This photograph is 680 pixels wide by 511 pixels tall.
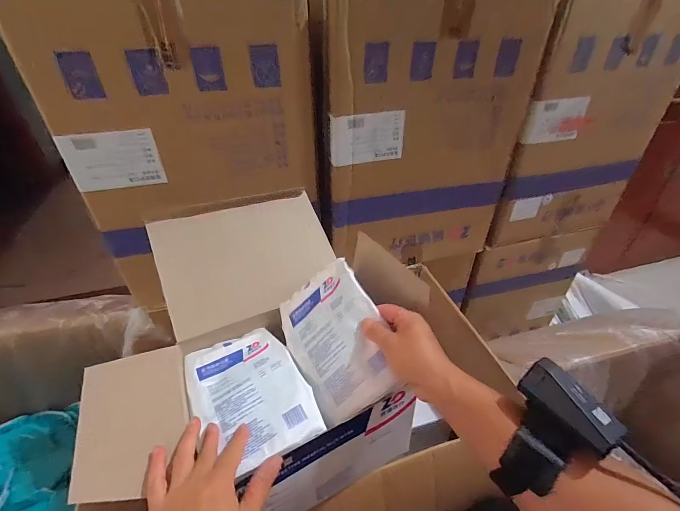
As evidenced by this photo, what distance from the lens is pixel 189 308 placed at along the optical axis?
0.483 meters

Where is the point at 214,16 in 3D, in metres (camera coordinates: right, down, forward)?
(-0.177, -0.337, 0.485)

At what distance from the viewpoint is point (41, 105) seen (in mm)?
492

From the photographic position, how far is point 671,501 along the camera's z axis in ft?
0.759

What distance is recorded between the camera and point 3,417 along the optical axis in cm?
83.3

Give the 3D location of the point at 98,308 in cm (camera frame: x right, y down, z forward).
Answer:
(-52.9, 11.7, 75.6)

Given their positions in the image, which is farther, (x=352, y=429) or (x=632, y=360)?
(x=632, y=360)

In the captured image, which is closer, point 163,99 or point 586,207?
point 163,99

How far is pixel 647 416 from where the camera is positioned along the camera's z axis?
797mm

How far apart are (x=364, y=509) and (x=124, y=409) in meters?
0.366

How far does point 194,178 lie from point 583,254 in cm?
111.2

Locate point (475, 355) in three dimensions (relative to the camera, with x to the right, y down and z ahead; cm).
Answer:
(28.1, 20.8, 71.1)

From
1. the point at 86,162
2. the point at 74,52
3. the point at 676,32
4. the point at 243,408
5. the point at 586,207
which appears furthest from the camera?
the point at 586,207

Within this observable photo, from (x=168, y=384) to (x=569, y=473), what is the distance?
16.57 inches

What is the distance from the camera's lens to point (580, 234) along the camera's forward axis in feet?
3.732

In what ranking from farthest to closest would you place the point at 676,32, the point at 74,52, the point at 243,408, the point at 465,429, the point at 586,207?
the point at 586,207 > the point at 676,32 > the point at 74,52 > the point at 243,408 > the point at 465,429

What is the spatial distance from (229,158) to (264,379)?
0.381 meters

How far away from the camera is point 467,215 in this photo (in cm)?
84.0

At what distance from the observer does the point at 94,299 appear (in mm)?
811

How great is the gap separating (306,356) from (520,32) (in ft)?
2.130

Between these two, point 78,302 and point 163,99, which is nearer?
point 163,99

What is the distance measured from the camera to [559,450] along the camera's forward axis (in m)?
0.262

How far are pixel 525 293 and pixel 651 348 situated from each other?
50.2 centimetres
